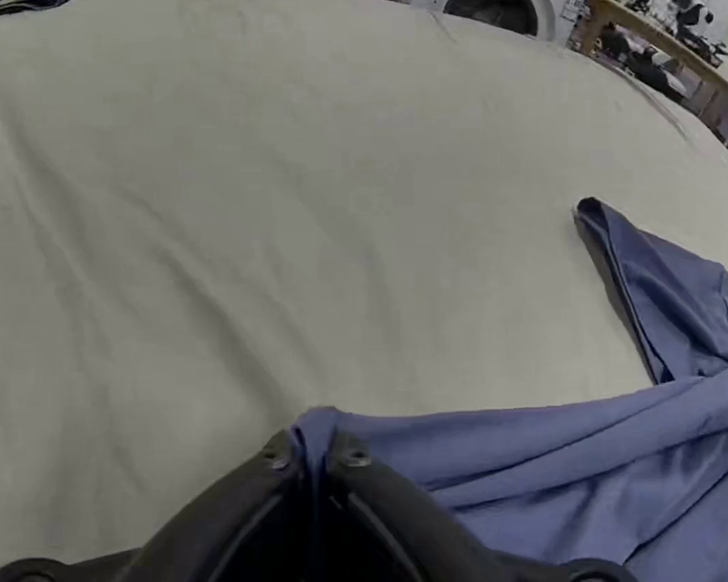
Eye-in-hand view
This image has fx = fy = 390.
Say how much deeper the point at (156, 31) sits than the point at (329, 361). [inches] Leave out the unit.
7.0

camera to the point at (191, 200) distance pls
[inches] Leave out the unit.
8.4

Which is more close to camera, the point at (85, 6) or the point at (607, 459)?
point at (607, 459)

